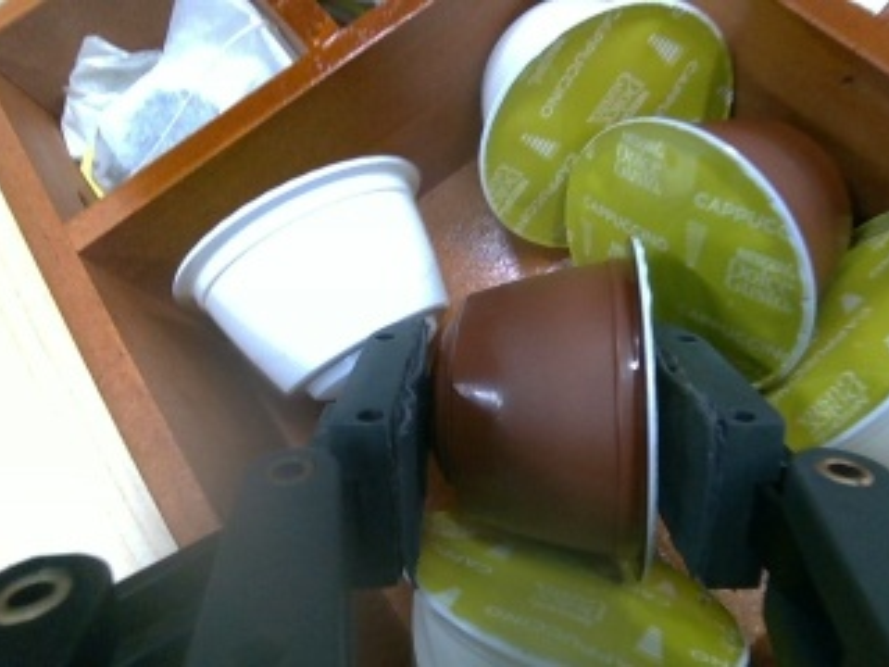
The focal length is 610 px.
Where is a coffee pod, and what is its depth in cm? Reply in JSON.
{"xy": [723, 190], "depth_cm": 9.3}
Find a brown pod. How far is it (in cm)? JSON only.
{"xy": [543, 393], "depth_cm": 7.5}
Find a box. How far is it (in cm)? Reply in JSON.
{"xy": [843, 73], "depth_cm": 9.8}
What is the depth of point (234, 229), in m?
0.10
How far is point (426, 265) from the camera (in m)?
0.12
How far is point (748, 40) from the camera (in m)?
0.11
